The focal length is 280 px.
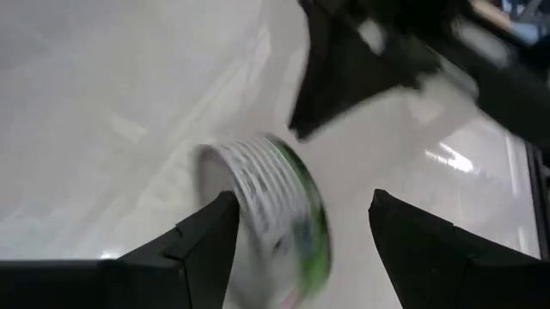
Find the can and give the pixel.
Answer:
(275, 215)

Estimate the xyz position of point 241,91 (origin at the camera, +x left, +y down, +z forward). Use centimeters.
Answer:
(3.0, -5.5, 23.2)

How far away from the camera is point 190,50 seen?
0.780 ft

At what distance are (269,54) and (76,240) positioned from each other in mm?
210

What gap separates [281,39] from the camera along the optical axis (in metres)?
0.280

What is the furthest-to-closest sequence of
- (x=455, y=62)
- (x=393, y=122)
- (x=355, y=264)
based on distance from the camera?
(x=393, y=122), (x=355, y=264), (x=455, y=62)

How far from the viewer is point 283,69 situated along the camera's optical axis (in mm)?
261

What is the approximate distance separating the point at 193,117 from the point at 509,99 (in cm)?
18.1

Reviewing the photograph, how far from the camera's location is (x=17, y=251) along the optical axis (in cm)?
13.8

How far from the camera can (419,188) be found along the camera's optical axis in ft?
0.785

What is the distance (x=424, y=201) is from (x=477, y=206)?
0.059 m

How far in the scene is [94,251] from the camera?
0.484ft

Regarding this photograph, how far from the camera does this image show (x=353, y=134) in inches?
9.71

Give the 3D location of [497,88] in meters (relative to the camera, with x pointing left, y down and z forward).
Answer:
(-0.079, -0.025, 0.099)

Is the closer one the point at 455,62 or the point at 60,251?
the point at 455,62

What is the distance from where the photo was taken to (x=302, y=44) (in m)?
0.288

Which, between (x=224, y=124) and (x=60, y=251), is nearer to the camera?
(x=60, y=251)

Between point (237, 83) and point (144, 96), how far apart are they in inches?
2.89
